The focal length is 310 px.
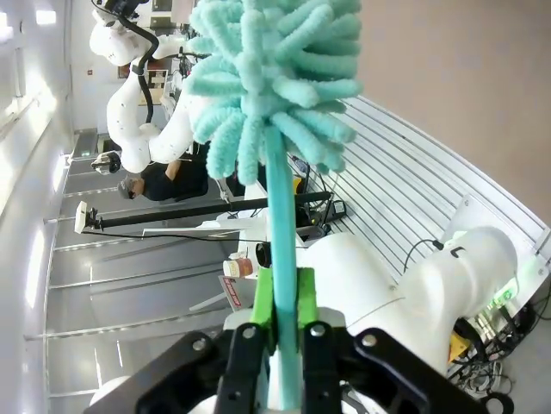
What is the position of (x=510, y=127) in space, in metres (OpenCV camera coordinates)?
(0.322, -0.118, 0.330)

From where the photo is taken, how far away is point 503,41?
301 millimetres

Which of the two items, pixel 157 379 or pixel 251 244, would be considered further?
pixel 251 244

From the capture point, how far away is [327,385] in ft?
0.253

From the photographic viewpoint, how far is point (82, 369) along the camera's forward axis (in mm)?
2273

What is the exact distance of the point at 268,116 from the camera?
0.100m

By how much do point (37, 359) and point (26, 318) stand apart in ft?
1.434

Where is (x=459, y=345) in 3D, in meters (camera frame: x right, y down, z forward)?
(0.358, 0.258, 0.495)

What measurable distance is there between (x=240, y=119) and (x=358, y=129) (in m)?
0.781

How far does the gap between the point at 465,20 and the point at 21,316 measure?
3522mm

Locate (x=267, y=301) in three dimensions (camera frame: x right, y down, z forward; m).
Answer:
(-0.003, 0.035, 0.119)

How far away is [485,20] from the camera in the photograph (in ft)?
1.034

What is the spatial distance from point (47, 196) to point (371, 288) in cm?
461.9

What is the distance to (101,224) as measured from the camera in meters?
0.559

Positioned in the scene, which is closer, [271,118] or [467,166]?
[271,118]

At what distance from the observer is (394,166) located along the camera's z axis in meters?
0.720

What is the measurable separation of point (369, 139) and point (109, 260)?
11.622 feet

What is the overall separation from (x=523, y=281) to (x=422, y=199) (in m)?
0.302

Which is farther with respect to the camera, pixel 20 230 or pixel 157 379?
pixel 20 230

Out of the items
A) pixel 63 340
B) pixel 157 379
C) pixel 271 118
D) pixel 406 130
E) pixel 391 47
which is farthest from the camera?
pixel 63 340

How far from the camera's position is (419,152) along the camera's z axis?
0.644 metres

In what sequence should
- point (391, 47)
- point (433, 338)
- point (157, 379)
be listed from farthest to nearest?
point (391, 47)
point (433, 338)
point (157, 379)

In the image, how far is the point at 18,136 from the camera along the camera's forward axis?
8.234 feet
